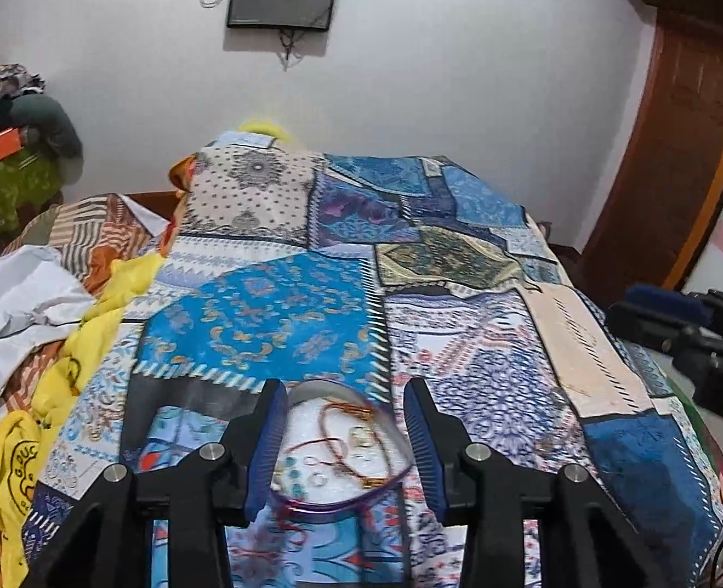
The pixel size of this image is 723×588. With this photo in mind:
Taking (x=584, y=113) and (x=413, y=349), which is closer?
(x=413, y=349)

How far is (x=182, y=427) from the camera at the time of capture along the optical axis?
0.663ft

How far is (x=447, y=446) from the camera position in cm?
8.0

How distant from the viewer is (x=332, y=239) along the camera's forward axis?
0.582 metres

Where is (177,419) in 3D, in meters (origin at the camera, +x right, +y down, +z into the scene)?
(-0.132, 0.090, 0.205)

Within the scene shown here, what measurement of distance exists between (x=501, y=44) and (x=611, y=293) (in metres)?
1.543

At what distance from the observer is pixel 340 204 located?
63.4 centimetres

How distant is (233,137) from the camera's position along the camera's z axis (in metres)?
0.635

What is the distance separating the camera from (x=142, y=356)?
23.7 cm

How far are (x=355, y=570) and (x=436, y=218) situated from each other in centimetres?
62.8

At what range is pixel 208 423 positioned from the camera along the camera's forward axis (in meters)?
0.213

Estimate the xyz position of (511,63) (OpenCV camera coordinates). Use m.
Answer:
(0.730, -1.101, 1.217)

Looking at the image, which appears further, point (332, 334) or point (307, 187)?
point (307, 187)

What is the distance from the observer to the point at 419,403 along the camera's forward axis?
99 millimetres

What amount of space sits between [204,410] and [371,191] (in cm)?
56.4

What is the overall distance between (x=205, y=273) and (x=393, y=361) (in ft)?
1.067

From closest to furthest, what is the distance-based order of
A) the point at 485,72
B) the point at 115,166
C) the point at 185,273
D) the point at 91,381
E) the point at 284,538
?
the point at 284,538 → the point at 91,381 → the point at 185,273 → the point at 115,166 → the point at 485,72

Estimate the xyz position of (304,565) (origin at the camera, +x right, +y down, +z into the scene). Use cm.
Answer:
(-3.2, 16.2, 15.0)

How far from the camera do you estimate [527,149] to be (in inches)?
60.53

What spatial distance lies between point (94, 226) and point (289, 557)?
917 mm

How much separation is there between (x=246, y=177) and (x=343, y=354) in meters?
0.399

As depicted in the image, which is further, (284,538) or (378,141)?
(378,141)

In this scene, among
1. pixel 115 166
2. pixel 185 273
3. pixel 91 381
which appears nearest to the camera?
pixel 91 381
